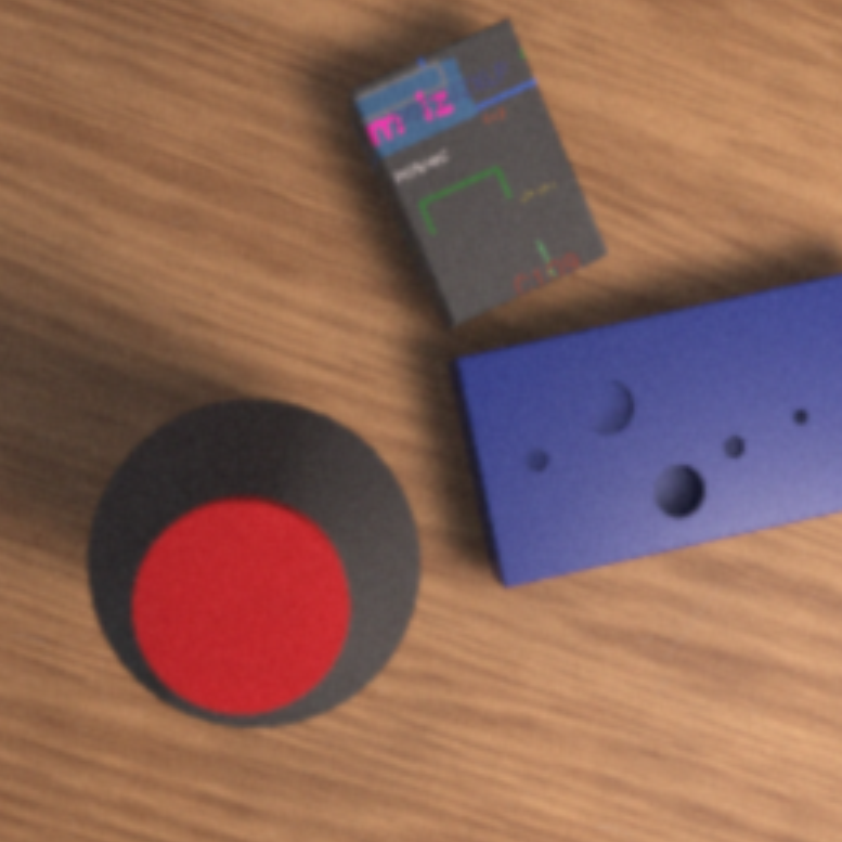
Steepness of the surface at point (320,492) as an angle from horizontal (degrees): 64 degrees
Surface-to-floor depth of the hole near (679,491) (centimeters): 1.0 centimetres
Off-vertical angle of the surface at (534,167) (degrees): 90 degrees
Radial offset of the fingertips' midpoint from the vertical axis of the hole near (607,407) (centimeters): 8.9 centimetres
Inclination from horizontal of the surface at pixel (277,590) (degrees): 0 degrees
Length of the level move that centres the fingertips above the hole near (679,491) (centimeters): 9.7 centimetres
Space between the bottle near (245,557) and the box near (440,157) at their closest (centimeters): 3.9 centimetres
